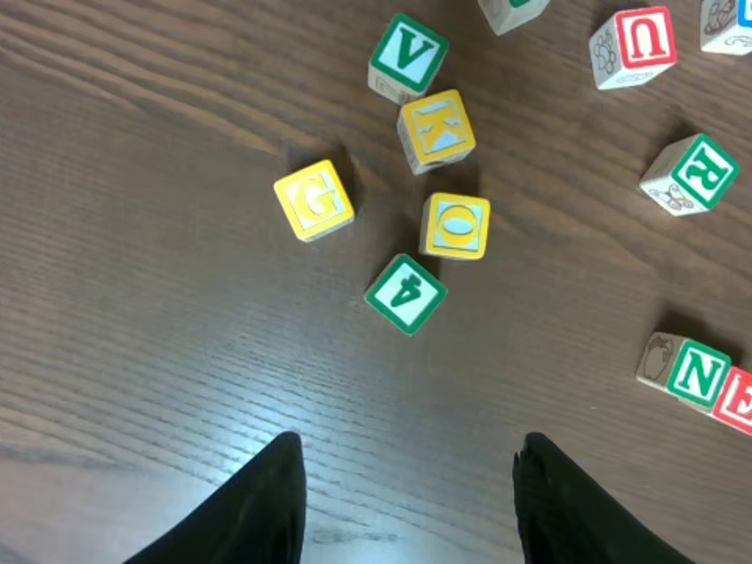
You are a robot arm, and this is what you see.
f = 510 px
Which side would I find the yellow block at (317, 206) on relative to my fingers, left or right?
Answer: Left.
How far past the fingertips, in the pointing direction, is the red-faced cube at (744, 400)?
Answer: 142 millimeters.
Measured only along the gripper's pointing direction, how far away from the fingertips is the yellow block at (317, 206)?
Answer: 164 millimeters.
How much do the fingers need to go left or right to get in line with the red-faced cube at (744, 400)?
Answer: 180 millimeters to the right.
